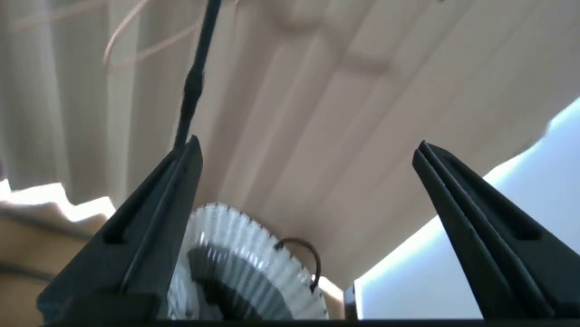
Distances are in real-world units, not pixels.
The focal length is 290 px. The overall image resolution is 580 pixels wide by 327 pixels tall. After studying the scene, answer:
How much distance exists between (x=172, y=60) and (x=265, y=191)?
1.632 feet

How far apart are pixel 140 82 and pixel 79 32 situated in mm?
159

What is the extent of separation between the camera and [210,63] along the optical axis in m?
0.698

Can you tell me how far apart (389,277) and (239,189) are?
2.006 feet

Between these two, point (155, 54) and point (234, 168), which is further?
point (234, 168)

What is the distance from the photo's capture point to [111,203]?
3.537 ft

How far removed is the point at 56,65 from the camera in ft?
2.254

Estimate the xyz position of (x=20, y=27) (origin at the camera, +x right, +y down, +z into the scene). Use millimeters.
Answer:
(-597, -308, 652)

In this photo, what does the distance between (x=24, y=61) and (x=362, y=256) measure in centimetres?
122.4

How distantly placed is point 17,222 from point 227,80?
2.668ft

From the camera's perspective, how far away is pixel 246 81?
727mm

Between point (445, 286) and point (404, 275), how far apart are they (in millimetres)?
146

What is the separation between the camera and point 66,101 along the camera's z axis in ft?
2.472

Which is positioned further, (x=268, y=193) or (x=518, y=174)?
(x=268, y=193)

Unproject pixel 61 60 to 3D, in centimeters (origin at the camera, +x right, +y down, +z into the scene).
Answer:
(-52.2, -24.2, 67.2)

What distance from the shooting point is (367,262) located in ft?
3.983

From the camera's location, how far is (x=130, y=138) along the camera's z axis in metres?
0.876

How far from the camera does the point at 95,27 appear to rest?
0.633m

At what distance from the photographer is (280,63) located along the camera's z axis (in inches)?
27.68

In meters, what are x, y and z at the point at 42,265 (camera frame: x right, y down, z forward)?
(-0.725, 0.292, 0.863)

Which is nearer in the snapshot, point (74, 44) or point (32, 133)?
point (74, 44)
